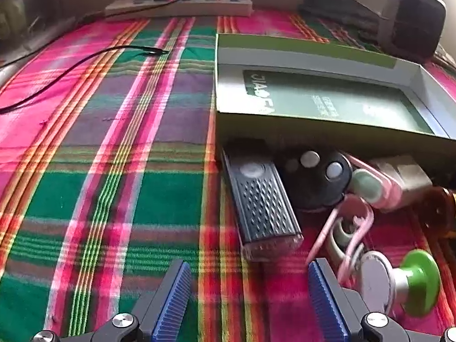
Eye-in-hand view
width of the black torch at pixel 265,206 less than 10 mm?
No
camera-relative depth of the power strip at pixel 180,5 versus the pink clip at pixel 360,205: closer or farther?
Farther
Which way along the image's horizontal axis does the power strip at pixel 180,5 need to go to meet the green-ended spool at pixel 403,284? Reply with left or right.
Right
